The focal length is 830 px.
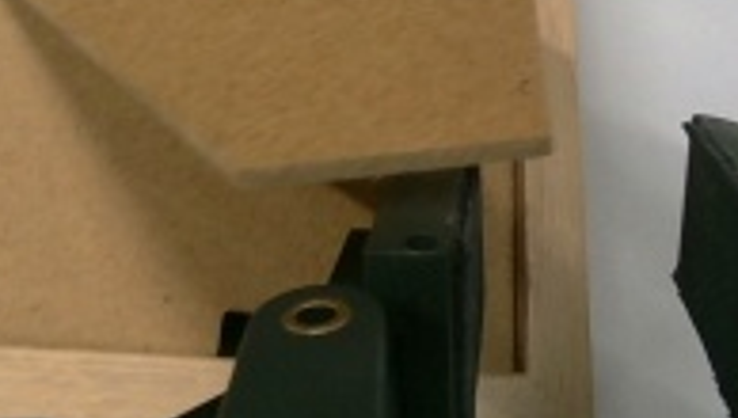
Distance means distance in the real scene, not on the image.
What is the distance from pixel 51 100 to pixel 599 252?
88 mm

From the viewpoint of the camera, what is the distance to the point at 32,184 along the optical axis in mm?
118

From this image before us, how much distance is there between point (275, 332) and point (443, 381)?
15mm

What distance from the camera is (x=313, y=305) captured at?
6.5cm

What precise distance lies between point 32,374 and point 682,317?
0.095 m

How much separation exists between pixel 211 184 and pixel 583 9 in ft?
0.281

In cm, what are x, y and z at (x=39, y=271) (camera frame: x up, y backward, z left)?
(-0.8, -11.3, 4.0)

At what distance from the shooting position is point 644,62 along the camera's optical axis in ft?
0.504

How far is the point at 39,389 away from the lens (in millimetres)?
95

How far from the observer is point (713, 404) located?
0.126m

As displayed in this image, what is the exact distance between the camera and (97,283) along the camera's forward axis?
113 millimetres

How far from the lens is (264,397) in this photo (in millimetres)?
56

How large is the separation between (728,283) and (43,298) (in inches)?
3.25

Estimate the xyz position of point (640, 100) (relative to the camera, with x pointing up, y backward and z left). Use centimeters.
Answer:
(2.1, -15.1, -5.2)

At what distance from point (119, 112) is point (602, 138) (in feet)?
0.269

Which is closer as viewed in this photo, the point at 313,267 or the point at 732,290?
the point at 732,290

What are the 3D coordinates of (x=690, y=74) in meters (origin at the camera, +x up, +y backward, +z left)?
(0.026, -0.151, -0.062)

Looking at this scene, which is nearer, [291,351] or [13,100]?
[291,351]

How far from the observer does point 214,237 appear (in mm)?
115

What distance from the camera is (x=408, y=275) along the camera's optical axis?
0.066 metres
